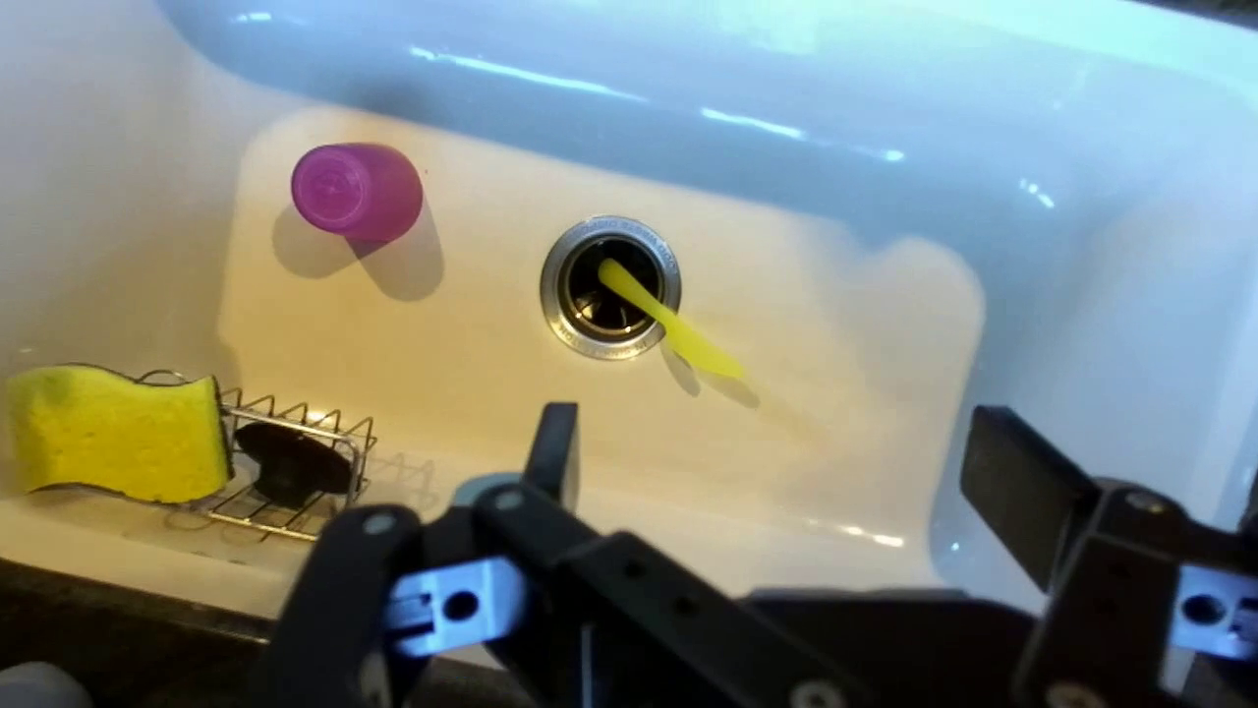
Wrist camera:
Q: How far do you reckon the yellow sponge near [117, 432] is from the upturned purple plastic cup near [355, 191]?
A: 0.202 meters
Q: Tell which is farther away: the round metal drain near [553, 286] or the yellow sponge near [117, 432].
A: the round metal drain
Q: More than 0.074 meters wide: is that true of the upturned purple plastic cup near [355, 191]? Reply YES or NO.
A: YES
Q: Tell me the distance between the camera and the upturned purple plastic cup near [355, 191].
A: 0.477 meters
